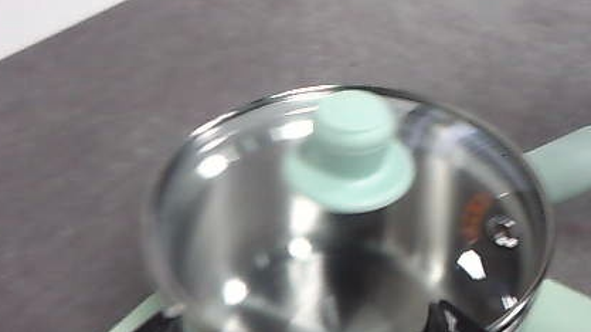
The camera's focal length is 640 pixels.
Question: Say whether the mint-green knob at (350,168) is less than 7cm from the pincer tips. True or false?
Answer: False

